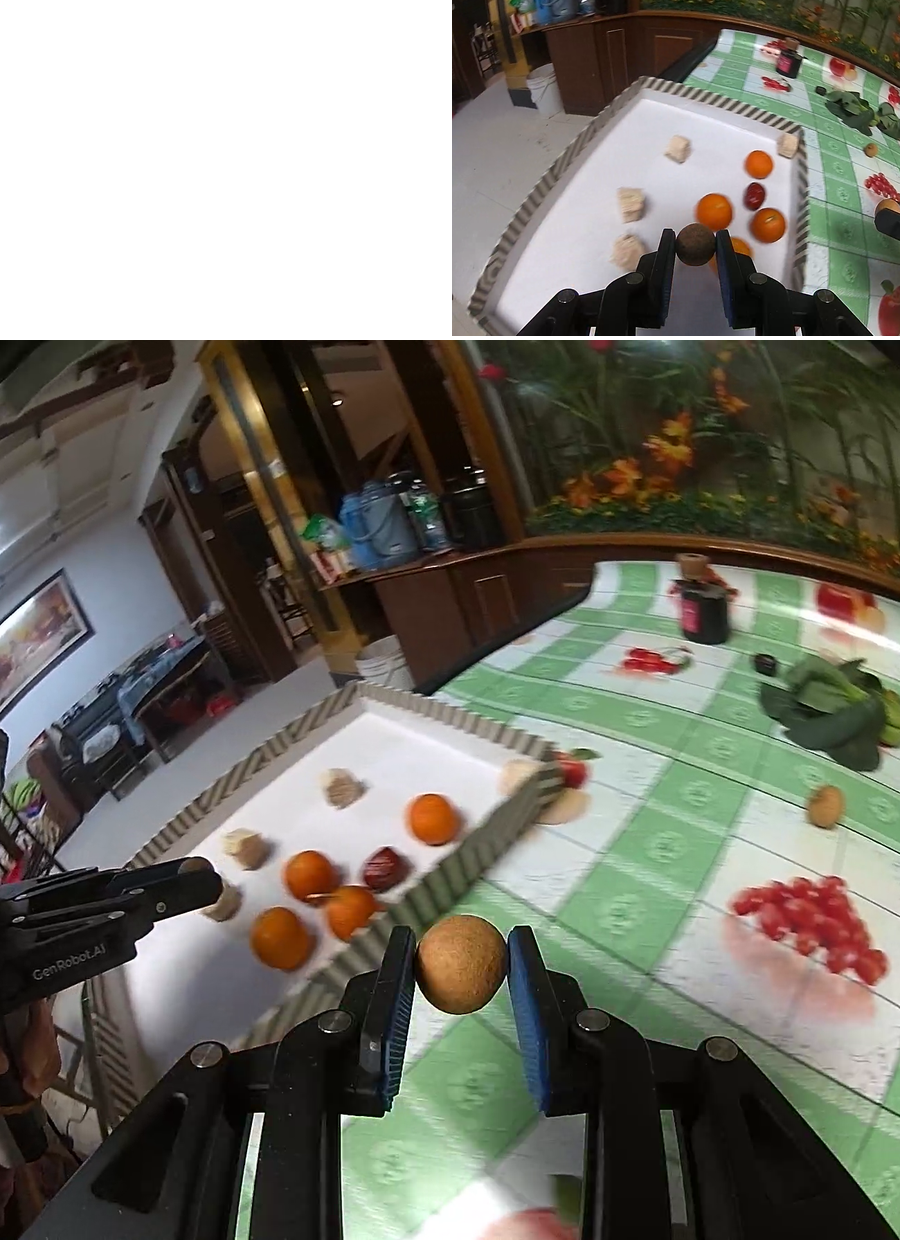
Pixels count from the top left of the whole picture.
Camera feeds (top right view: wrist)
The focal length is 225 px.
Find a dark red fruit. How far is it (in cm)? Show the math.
Location: (754, 195)
Opposite edges: (746, 208), (760, 184)
Apparent size = √((760 - 746)² + (208 - 184)²) = 28 px
Real size ≈ 2.6 cm
Distance from the camera = focal length × real size / apparent size = 225 × 2.6 / 28 = 20.9 cm
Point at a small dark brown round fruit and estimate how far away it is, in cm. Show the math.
Location: (695, 250)
Opposite edges: (695, 222), (695, 266)
Apparent size = 266 - 222 = 44 px
Real size ≈ 2.3 cm
Distance from the camera = focal length × real size / apparent size = 225 × 2.3 / 44 = 11.8 cm
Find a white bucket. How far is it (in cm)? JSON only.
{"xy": [544, 91], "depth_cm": 132.4}
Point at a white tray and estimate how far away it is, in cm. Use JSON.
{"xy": [661, 117], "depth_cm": 27.7}
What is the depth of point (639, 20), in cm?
103.3
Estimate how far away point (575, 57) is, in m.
1.12
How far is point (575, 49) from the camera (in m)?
1.07
